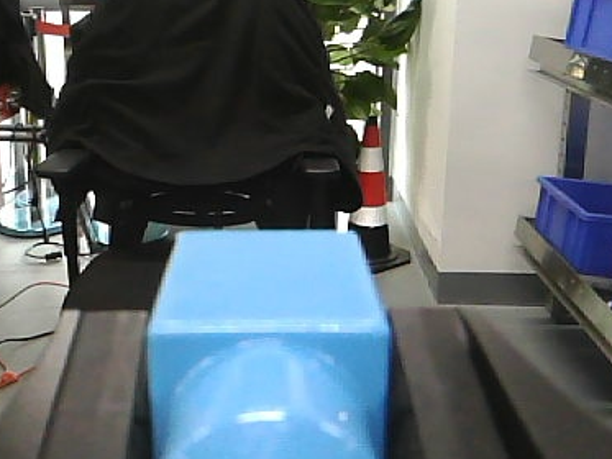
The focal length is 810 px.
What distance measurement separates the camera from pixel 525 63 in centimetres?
253.5

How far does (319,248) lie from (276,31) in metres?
1.619

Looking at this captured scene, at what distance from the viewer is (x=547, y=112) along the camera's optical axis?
2.574 m

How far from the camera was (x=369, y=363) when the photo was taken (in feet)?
0.303

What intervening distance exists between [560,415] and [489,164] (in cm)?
262.4

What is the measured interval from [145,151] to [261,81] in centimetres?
28.5

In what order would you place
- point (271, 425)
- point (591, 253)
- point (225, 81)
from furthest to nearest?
point (591, 253), point (225, 81), point (271, 425)

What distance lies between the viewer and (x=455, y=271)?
8.936 feet

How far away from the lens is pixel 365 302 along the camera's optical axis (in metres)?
0.097

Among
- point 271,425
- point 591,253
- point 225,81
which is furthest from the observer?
point 591,253

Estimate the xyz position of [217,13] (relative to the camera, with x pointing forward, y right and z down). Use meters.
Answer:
(1.652, -0.186, -0.452)

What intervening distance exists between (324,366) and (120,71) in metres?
1.666

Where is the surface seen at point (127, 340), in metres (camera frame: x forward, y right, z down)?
(0.095, -0.021, 0.013)

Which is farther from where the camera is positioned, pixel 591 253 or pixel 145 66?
pixel 591 253

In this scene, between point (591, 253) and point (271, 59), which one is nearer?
point (271, 59)

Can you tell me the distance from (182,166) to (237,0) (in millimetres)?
369

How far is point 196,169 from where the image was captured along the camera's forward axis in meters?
1.635

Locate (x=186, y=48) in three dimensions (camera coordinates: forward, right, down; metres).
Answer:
(1.655, -0.251, -0.379)

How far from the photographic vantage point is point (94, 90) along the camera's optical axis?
1675mm

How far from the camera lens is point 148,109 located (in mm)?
1663

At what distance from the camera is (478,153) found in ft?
8.637
